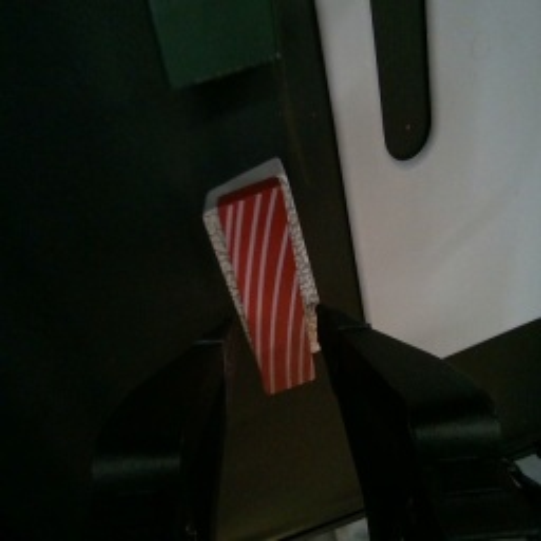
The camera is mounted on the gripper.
(1) What's the distance to the spot at pixel 146,459 from the camera position (cm)?
Solution: About 6.9 centimetres
(2) If I drew a straight line from the spot at pixel 463,444 to the spot at pixel 189,254, how long would it be (cm)?
Solution: About 13.6 centimetres
(3) Tell me how far into the scene the spot at pixel 432,459 sits, measured from the camera. Report lengths in cm.
Solution: About 7.1 centimetres
(4) Please tell me the depth of the spot at pixel 472,459 as seen from the camera. Report lengths in cm.
Solution: About 7.1 centimetres
(5) Which has the larger distance to the camera, the spot at pixel 463,444 or the spot at pixel 516,49?
Solution: The spot at pixel 516,49
